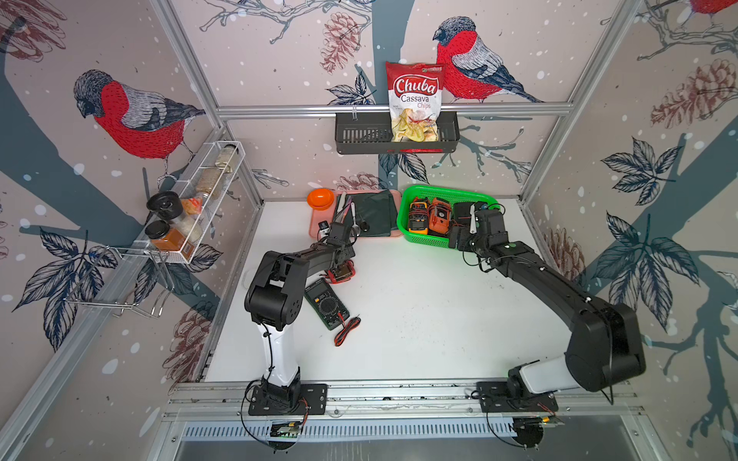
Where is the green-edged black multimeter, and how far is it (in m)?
(329, 308), 0.884 m
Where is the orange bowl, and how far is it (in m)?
(318, 199), 1.172 m
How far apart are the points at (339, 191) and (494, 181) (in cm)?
68.7
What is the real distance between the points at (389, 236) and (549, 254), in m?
0.63
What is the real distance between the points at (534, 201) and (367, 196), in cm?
73.0
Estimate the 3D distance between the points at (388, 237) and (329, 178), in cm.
37.7
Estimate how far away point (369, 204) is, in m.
1.20
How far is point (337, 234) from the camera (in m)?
0.83
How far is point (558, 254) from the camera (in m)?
1.06
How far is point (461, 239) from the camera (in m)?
0.80
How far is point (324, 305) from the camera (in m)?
0.90
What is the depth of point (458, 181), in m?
1.23
